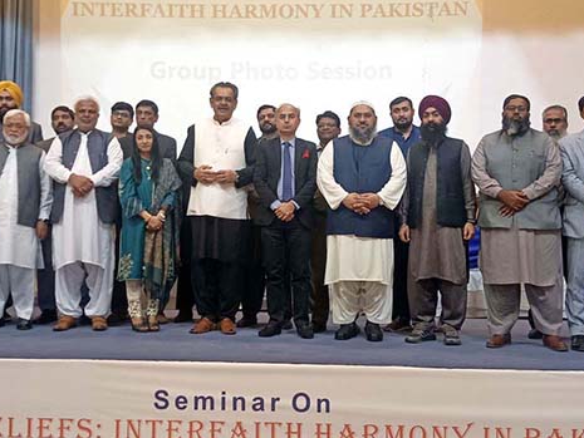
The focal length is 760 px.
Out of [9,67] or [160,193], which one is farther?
[9,67]

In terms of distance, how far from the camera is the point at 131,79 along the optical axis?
6853 mm

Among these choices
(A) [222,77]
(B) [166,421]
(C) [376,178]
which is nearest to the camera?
(B) [166,421]

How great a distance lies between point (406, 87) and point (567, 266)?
3.07m

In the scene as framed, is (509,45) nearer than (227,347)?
No

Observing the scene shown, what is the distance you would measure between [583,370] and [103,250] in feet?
8.33

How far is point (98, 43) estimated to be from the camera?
6894mm

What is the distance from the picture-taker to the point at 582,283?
12.6 feet

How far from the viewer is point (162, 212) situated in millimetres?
4143

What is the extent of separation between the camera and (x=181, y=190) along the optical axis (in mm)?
4361

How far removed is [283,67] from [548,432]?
4412 millimetres

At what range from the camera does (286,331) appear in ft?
13.8

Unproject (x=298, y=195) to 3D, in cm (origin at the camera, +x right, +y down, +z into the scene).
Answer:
(3, -13, 413)

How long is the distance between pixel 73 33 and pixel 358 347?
4.61 m

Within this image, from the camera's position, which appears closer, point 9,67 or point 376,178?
point 376,178

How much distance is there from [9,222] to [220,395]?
1668mm

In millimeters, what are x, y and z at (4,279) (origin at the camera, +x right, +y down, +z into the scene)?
(-1616, 338, 4282)

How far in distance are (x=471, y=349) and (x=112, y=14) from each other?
4.72 metres

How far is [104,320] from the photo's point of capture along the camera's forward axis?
426 cm

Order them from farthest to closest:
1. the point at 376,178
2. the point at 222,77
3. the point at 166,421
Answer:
the point at 222,77 → the point at 376,178 → the point at 166,421

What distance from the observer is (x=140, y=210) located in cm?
415

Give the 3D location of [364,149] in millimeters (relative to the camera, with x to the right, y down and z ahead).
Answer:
(396, -375, 4092)

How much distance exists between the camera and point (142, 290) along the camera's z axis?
4.25 metres
